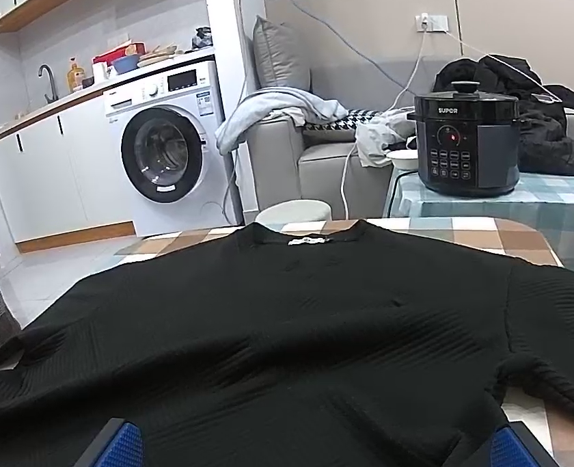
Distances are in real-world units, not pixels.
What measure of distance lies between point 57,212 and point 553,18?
10.668 feet

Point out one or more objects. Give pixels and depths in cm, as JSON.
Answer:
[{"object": "black cooker", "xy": [466, 145], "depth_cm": 90.6}, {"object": "checked cloth", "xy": [517, 204], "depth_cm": 86.4}]

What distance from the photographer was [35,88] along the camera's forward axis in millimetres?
2551

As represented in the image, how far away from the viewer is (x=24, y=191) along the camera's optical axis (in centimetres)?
235.6

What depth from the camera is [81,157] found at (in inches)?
84.92

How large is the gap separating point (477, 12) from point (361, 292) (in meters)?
2.400

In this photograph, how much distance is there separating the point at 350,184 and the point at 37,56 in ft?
8.249

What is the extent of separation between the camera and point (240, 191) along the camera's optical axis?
1985mm

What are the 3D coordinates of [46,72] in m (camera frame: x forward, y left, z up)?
(2.496, 1.707, 1.227)

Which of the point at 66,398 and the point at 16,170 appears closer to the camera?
the point at 66,398

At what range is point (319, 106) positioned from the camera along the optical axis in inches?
69.51

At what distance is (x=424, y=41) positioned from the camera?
7.087ft

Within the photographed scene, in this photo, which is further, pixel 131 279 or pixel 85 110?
pixel 85 110

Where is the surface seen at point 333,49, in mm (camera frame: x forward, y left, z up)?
(2241, -243, 1068)

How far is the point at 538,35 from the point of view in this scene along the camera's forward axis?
2.016 m

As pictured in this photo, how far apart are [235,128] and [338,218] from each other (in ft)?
1.798

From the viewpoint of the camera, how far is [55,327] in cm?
41.1

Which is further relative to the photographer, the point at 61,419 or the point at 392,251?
the point at 392,251
